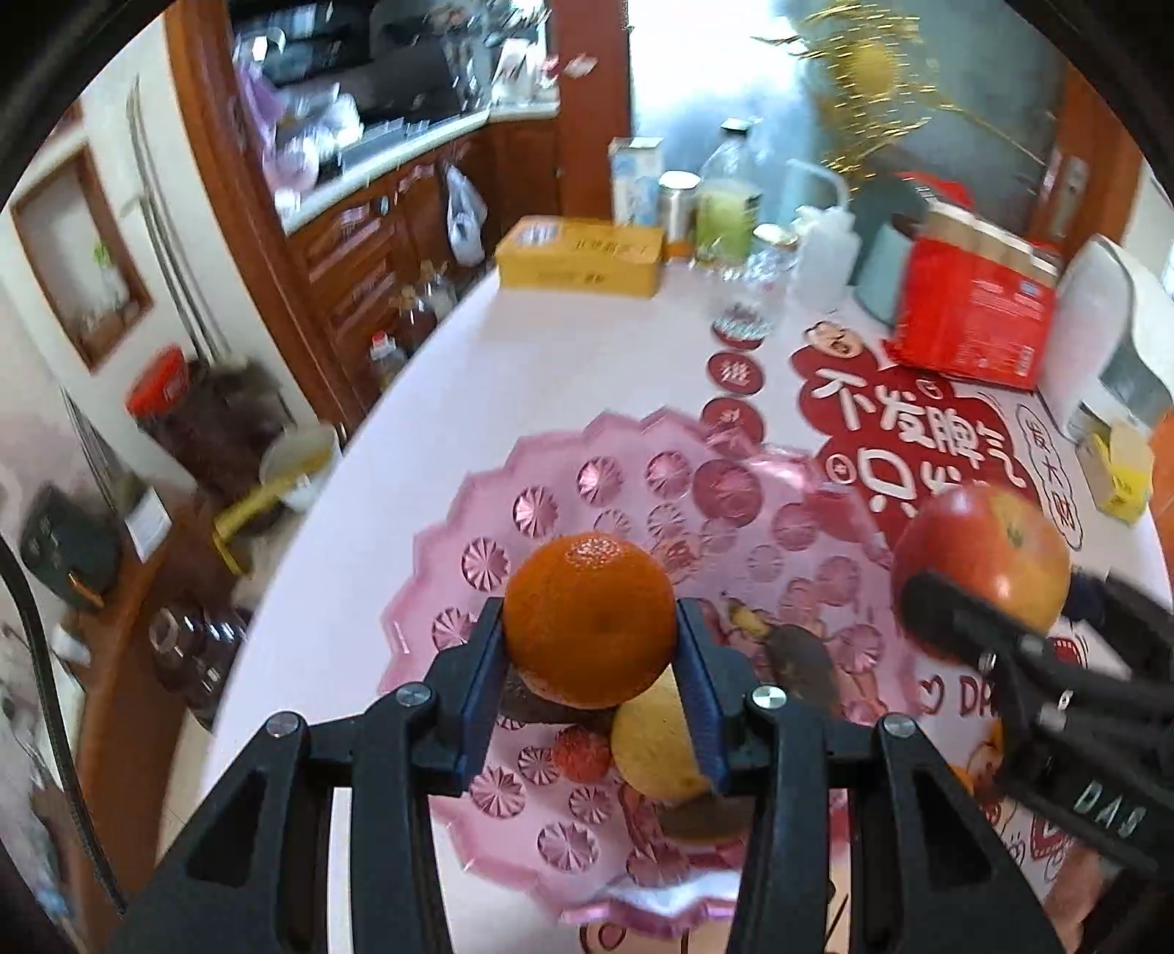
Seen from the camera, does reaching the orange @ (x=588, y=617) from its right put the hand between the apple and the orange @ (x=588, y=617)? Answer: yes
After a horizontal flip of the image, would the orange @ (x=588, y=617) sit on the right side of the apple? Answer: yes
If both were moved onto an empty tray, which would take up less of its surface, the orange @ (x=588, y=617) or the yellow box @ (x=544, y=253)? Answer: the orange
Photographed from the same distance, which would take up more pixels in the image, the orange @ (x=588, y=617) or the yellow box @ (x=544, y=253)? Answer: the yellow box
